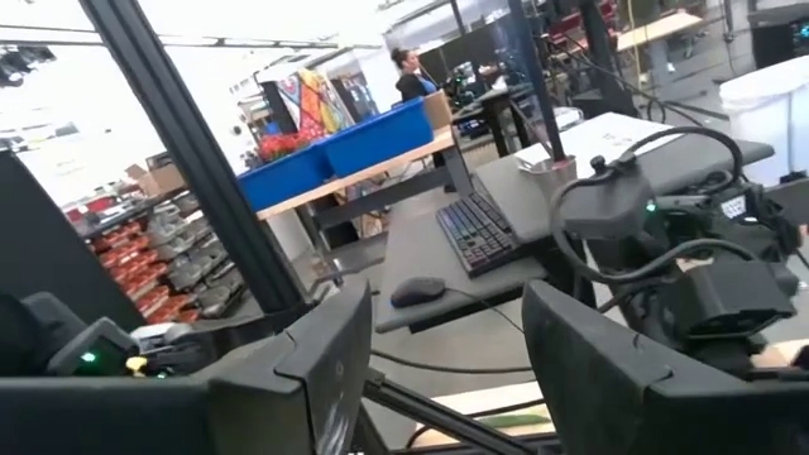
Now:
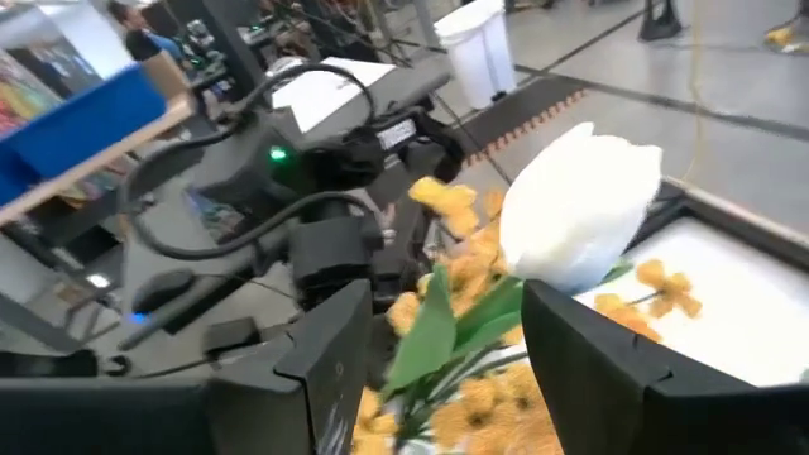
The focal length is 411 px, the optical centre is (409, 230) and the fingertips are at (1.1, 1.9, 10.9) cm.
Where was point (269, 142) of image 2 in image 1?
[647, 193]
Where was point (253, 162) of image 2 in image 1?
[635, 208]
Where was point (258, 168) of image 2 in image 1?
[637, 215]
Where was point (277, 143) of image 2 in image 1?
[650, 196]
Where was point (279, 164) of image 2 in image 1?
[650, 216]
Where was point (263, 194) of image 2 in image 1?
[631, 238]
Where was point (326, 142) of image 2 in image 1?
[681, 204]
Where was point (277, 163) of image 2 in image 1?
[649, 215]
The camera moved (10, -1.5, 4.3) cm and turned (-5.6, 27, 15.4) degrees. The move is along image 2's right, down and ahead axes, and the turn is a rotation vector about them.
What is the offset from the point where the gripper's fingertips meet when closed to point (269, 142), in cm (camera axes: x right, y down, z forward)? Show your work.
In image 1: (647, 193)
Lens distortion: small
Without the rotation = (647, 193) rotated by (5.6, -27, -15.4) degrees = (414, 128)
Disparity in x = 414 − 269 = 145 px
Pixels from centre = 414 − 409 = 5 px
Depth = (focal length × move right − pixels from centre × move ahead) ÷ disparity = (411 × 10 − 5 × 4.3) ÷ 145 = (4110 − 21.5) ÷ 145 = 4088.5 ÷ 145 = 28.2 cm
Right of the camera = (x − centre x) × depth ÷ focal length = (269 − 409) × 28.2 ÷ 411 = -9.6 cm
Down from the camera = (y − centre y) × depth ÷ focal length = (142 − 230) × 28.2 ÷ 411 = -6.0 cm
From the fingertips = (right, down, depth) − fingertips = (-9.6, -6.0, 28.2) − (1.1, 1.9, 10.9) = (-10.7, -7.9, 17.3) cm
Between the fingers? no
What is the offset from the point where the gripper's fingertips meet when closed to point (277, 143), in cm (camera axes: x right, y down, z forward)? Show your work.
In image 1: (650, 196)
Lens distortion: small
Without the rotation = (650, 196) rotated by (5.6, -27, -15.4) degrees = (417, 130)
Disparity in x = 417 − 277 = 140 px
Pixels from centre = 417 − 409 = 8 px
Depth = (focal length × move right − pixels from centre × move ahead) ÷ disparity = (411 × 10 − 8 × 4.3) ÷ 140 = (4110 − 34.4) ÷ 140 = 4075.6 ÷ 140 = 29.1 cm
Right of the camera = (x − centre x) × depth ÷ focal length = (277 − 409) × 29.1 ÷ 411 = -9.3 cm
Down from the camera = (y − centre y) × depth ÷ focal length = (143 − 230) × 29.1 ÷ 411 = -6.2 cm
From the fingertips = (right, down, depth) − fingertips = (-9.3, -6.2, 29.1) − (1.1, 1.9, 10.9) = (-10.4, -8.1, 18.2) cm
Between the fingers? no
